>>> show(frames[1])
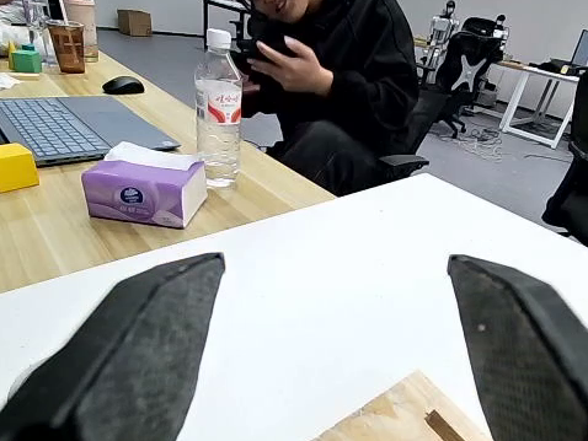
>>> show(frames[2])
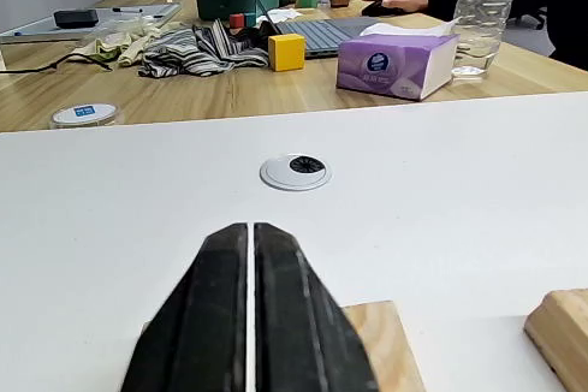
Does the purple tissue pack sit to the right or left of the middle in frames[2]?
right

